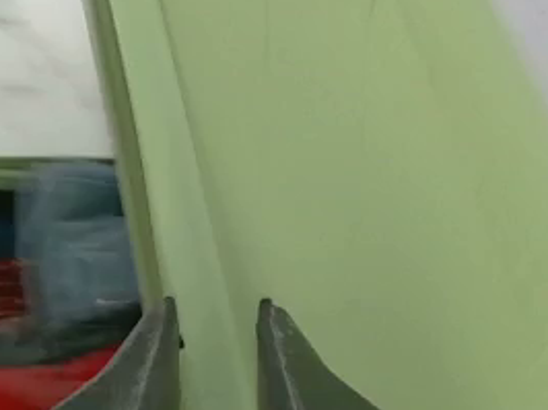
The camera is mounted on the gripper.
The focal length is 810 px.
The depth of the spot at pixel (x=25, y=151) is 62 centimetres.
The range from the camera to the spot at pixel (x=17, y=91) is 64 centimetres.
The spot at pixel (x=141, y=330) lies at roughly 13 centimetres from the camera.
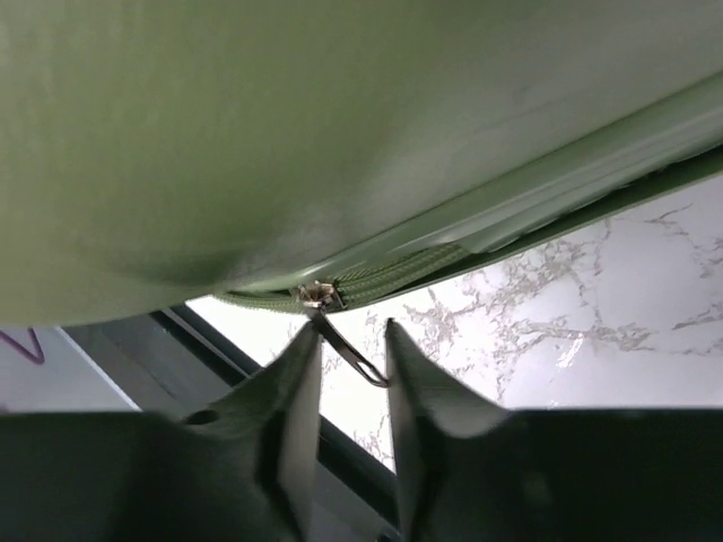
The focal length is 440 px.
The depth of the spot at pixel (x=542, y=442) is 3 centimetres.
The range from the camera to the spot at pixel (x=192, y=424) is 7 centimetres.
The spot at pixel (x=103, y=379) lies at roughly 49 centimetres from the camera.
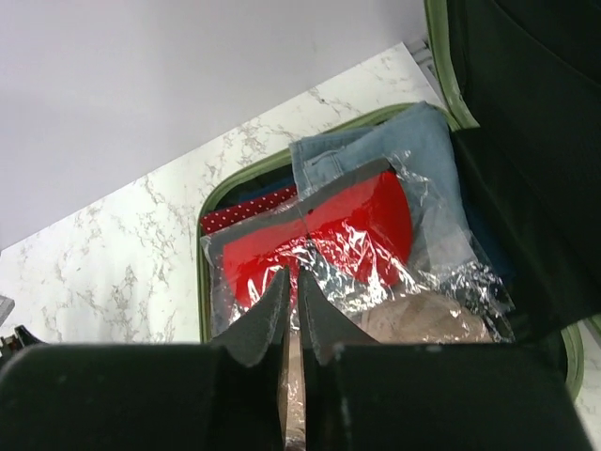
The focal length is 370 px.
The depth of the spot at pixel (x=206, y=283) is 51 centimetres.
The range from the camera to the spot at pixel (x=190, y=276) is 67 centimetres.
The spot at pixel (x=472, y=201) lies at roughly 42 centimetres from the camera.
